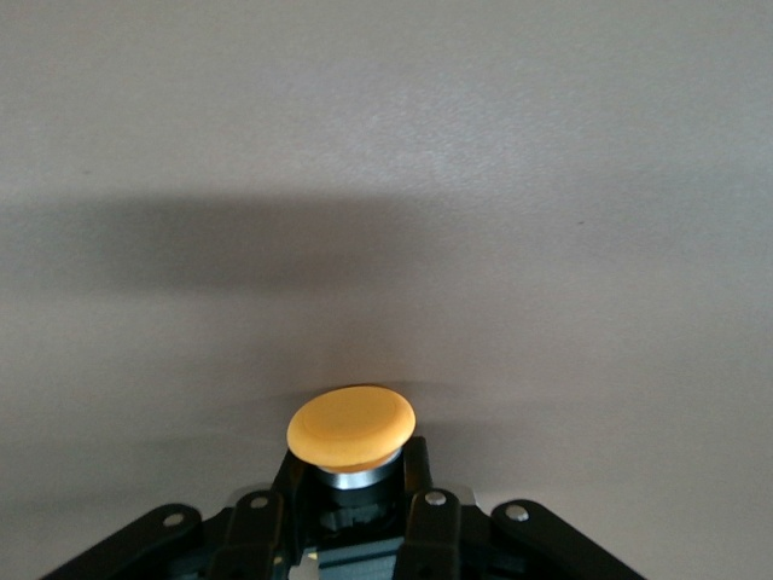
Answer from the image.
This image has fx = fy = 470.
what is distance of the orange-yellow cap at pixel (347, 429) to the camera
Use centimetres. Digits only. 13.6
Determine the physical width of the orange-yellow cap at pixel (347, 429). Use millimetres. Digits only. 37
